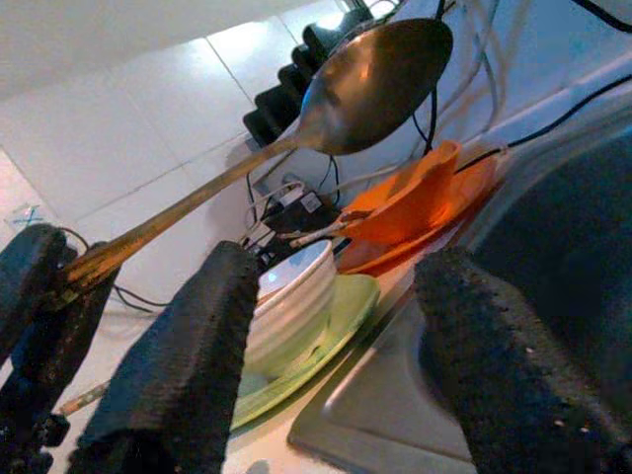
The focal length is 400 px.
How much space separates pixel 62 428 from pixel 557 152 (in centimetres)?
44.7

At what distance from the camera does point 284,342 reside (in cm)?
28.7

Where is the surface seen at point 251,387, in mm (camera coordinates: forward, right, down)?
(313, -52, 124)

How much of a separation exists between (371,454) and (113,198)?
824mm

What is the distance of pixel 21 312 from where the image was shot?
0.436ft

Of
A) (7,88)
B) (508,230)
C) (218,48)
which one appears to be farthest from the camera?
(218,48)

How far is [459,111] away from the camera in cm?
54.2

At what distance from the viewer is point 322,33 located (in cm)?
71.5

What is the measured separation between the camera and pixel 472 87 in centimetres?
51.4

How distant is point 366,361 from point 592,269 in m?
0.249

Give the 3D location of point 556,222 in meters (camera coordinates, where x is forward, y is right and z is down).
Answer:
(0.365, 0.223, -0.008)

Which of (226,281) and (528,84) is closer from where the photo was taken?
(226,281)

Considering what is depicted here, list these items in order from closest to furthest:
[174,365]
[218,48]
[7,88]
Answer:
[174,365] → [7,88] → [218,48]

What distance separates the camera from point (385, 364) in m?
0.254

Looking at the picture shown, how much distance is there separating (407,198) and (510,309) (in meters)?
0.327

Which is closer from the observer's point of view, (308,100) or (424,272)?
(424,272)

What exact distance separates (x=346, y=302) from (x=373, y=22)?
0.388 meters

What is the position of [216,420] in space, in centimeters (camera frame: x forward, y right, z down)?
(6.7, -1.7, 3.2)

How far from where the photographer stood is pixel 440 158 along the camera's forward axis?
0.479m

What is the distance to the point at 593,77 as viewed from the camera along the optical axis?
16.38 inches

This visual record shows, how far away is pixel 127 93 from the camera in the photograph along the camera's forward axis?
0.908 m

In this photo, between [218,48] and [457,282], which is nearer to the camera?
[457,282]
